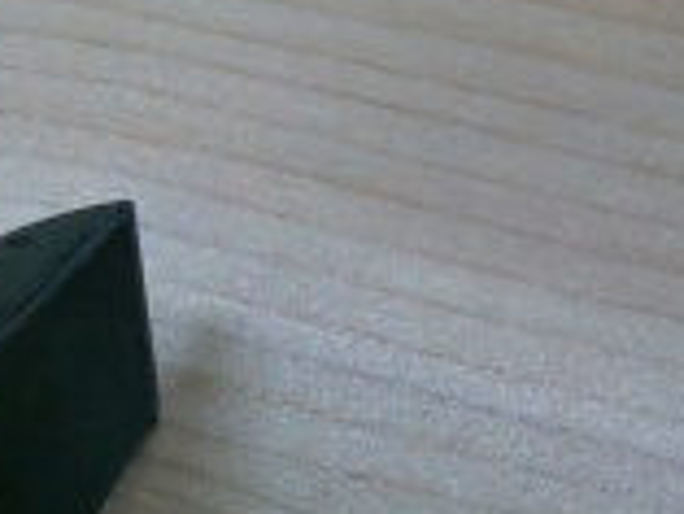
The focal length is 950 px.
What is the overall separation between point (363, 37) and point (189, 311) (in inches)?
1.54

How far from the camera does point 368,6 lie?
119 millimetres

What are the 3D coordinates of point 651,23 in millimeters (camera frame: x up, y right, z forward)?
(29, 38, 111)

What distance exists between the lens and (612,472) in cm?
9.3

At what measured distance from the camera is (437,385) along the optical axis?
9.9 centimetres

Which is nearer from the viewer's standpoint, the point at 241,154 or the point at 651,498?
the point at 651,498

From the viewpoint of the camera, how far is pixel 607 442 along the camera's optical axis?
0.094 metres

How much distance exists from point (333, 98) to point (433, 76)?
1.2 cm

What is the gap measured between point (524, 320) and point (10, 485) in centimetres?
5.1

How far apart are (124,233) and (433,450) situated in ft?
0.122

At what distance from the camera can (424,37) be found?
0.379 feet

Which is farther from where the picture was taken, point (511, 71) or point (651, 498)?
point (511, 71)

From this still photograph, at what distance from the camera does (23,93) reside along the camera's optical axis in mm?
121

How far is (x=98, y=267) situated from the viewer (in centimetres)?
8.1

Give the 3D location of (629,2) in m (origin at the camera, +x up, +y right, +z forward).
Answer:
(0.032, 0.036, 0.113)

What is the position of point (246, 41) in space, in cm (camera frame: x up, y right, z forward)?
(2.7, -1.1, 11.9)

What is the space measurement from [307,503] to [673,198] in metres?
0.051

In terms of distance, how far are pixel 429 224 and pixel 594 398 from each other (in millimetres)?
26

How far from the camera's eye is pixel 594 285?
0.100 meters

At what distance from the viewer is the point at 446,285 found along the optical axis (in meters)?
0.103
